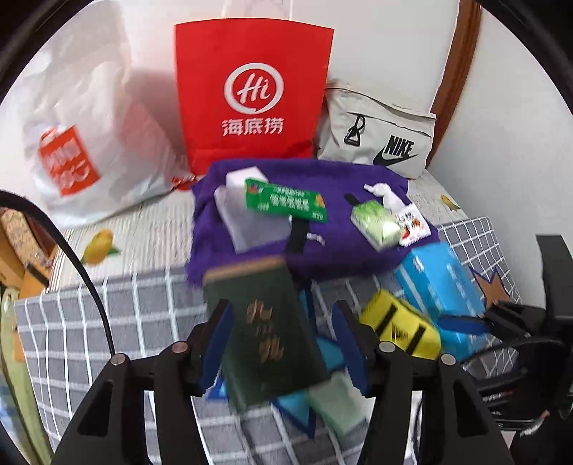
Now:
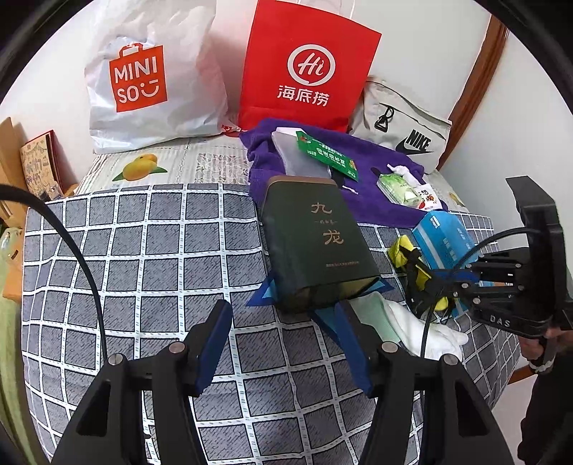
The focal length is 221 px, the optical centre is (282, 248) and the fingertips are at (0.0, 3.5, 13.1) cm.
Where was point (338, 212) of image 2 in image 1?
[279, 309]
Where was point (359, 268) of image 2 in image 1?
[302, 380]
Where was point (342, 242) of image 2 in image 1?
[282, 354]
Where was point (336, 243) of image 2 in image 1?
[273, 360]
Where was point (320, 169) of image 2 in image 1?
[278, 222]
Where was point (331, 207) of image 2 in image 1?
[271, 304]
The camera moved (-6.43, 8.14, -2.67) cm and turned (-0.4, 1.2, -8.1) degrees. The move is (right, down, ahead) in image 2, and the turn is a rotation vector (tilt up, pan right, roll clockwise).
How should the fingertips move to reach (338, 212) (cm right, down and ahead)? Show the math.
Same point in image 1: (279, 309)
Lens distortion: small
Corrected for the turn = (279, 309) rotated by (0.4, -1.2, 8.1) degrees = (266, 306)
Shift in y = 306 - 212 = 94 px
Pixels from centre = 306 - 248 = 58 px
Depth = (focal length · move down - pixels from centre · move ahead) / shift = (221 · 8.14 - 58 · (-2.67)) / 94 = (1798.94 - (-154.86)) / 94 = 1953.8 / 94 = 20.8 cm
Right of the camera ≈ 5.5 cm
Down from the camera ≈ -3.5 cm
From the fingertips = (right, down, depth) - fingertips = (5.5, -3.5, 20.8) - (0.0, 3.5, 13.1) = (5.5, -7.0, 7.7) cm
Would the fingertips close on that exact spot? no
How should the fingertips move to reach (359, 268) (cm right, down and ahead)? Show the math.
Same point in image 1: (302, 380)
Lens distortion: too large to triangulate
Depth ≈ 16.9 cm
Right of the camera ≈ 6.2 cm
Down from the camera ≈ 1.6 cm
From the fingertips = (right, down, depth) - fingertips = (6.2, 1.6, 16.9) - (0.0, 3.5, 13.1) = (6.2, -1.9, 3.8) cm
Would the fingertips close on that exact spot? no
